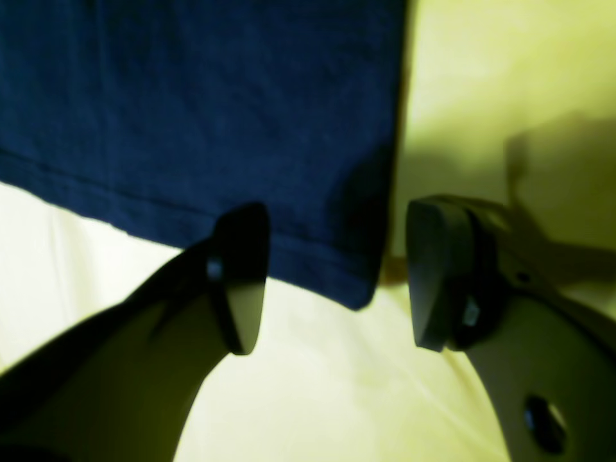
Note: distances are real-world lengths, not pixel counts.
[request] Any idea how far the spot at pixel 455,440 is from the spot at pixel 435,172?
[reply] 11.7 centimetres or so.
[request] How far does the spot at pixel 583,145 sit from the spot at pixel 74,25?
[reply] roughly 22.8 centimetres
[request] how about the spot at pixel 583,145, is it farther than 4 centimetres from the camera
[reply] yep
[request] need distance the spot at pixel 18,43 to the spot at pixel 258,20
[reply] I get 17.5 centimetres.
